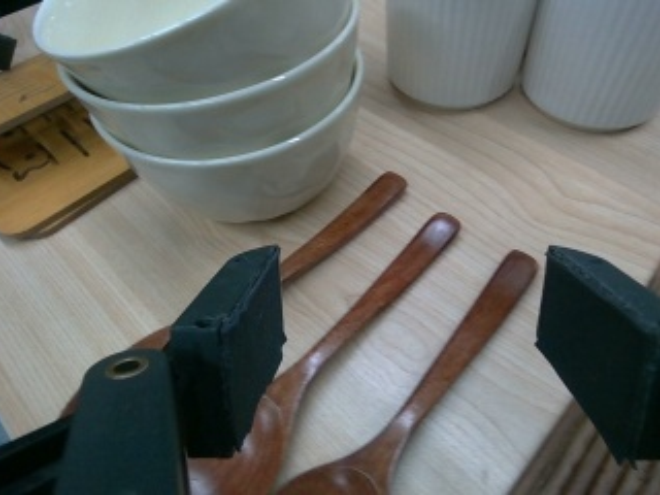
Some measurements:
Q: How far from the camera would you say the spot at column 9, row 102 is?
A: Depth: 0.268 metres.
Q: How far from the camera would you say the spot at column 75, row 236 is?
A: Depth: 0.244 metres.
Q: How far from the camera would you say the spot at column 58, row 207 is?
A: Depth: 0.246 metres.
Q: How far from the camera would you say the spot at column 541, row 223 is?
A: Depth: 0.215 metres.
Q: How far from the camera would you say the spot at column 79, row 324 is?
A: Depth: 0.212 metres.
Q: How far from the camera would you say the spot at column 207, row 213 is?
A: Depth: 0.210 metres.
